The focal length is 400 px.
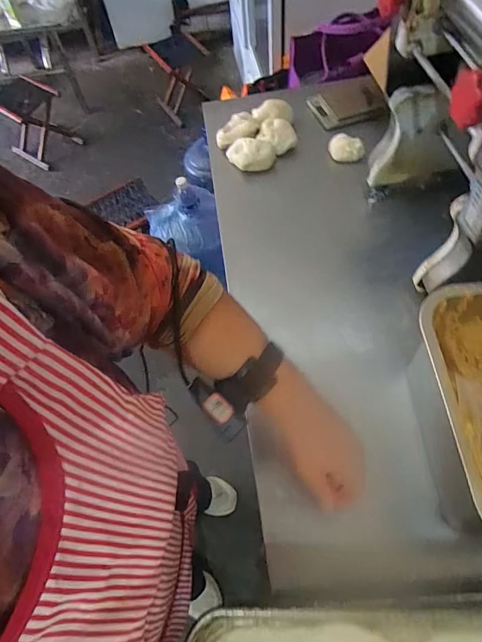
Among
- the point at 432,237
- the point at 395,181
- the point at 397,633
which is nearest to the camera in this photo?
the point at 397,633

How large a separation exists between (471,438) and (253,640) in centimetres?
27.7

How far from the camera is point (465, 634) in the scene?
362 millimetres

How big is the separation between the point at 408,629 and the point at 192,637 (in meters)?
0.20

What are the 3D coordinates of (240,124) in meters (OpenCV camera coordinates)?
(-0.001, -0.390, 0.783)

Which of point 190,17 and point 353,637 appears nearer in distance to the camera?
point 353,637

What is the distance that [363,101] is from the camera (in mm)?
903

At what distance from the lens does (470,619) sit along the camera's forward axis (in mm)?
358

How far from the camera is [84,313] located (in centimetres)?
22.5

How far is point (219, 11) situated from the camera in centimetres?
221.0

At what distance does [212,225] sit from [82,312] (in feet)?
3.41

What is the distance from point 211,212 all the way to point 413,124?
2.311 feet

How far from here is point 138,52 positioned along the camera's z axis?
226.8cm

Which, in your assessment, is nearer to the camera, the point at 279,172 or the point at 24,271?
the point at 24,271

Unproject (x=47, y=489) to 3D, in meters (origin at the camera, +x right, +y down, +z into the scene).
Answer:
(-0.099, 0.087, 0.204)

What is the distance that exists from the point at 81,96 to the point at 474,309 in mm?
2432

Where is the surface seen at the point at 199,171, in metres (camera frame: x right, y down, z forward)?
(-0.156, -0.557, 1.471)

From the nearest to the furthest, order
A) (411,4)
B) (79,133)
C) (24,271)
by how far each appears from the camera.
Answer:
(24,271) < (411,4) < (79,133)

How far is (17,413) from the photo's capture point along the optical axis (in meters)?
0.19

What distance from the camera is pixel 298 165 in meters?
0.77

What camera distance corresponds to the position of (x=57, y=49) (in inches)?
84.58

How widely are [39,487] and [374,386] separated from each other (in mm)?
497
